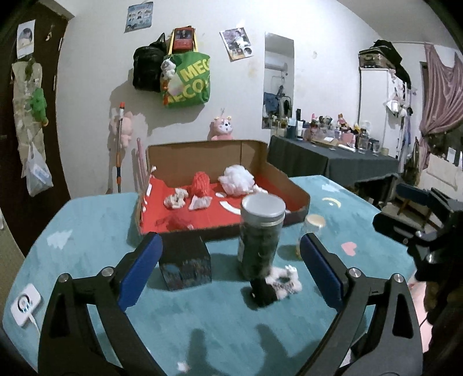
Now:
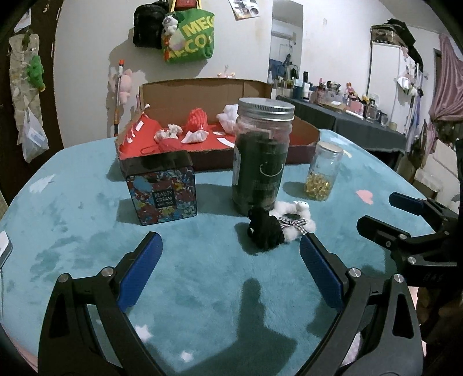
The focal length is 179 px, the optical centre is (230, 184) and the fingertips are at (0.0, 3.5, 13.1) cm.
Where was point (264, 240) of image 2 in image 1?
[262, 301]
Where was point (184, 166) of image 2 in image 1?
[203, 255]
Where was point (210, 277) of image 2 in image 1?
[225, 327]
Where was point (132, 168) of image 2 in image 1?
[164, 257]
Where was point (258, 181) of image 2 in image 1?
[257, 261]
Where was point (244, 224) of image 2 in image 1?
[248, 288]
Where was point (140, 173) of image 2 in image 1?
[170, 261]
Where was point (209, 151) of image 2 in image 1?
[217, 228]
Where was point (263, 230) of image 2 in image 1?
[261, 295]
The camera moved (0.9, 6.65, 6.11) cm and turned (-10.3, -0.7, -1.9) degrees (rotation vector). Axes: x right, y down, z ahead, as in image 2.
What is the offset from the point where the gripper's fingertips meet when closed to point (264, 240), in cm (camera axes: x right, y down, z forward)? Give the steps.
Same point in image 1: (262, 301)
Lens distortion: too large to triangulate
Estimated depth ≈ 15.6 cm
Right of the camera ≈ 3.1 cm
Down from the camera ≈ 5.1 cm
From the fingertips = (right, down, depth) - fingertips = (3.1, 5.1, 15.6) - (0.0, 3.5, 13.1) = (3.1, 1.6, 2.5) cm
If I closed now, would that point be between the fingertips? no
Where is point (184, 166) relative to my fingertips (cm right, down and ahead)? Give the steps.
Same point in image 1: (203, 255)
Lens distortion: too large to triangulate
Estimated depth ≈ 16.6 cm
Right of the camera = (x - centre x) × depth / focal length = (184 - 230) × 16.6 / 179 = -4.3 cm
Down from the camera = (y - centre y) × depth / focal length = (166 - 184) × 16.6 / 179 = -1.7 cm
From the fingertips = (right, down, depth) - fingertips = (-4.3, -1.7, 16.6) - (0.0, 3.5, 13.1) = (-4.3, -5.2, 3.5) cm
If I closed now, would that point be between the fingertips? no
